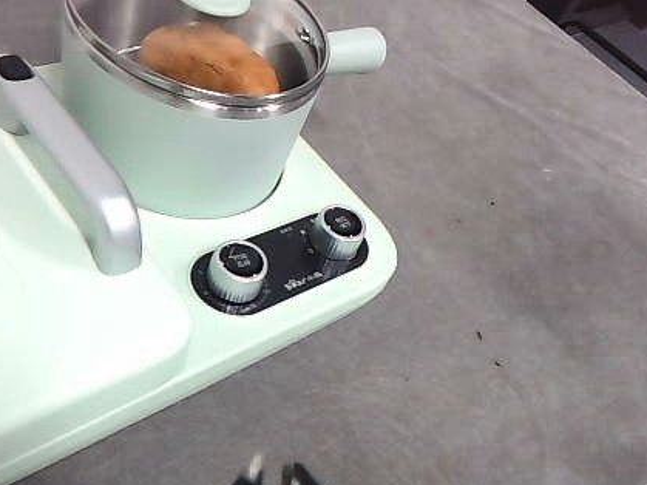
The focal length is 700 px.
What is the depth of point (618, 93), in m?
0.853
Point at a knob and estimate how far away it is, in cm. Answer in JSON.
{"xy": [237, 266], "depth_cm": 40.7}
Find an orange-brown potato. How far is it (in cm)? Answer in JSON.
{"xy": [203, 56], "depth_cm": 40.8}
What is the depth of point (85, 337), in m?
0.329
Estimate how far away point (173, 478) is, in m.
0.395
